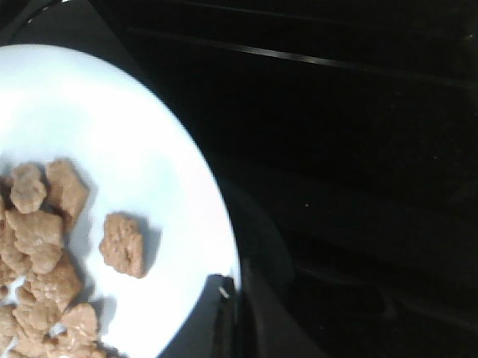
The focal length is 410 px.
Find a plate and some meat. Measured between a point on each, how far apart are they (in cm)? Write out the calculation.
Plate: pixel (42, 104), depth ≈ 13.4 cm
Meat: pixel (120, 246), depth ≈ 13.5 cm
Gap across the image ≈ 5.2 cm
Depth gap = 13.5 − 13.4 = 0.1 cm
Total distance = √(gap across the image² + depth gap²) = √(5.2² + 0.1²) = 5.2 cm
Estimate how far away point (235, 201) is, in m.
0.19
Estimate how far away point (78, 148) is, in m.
0.14
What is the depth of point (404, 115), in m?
0.18
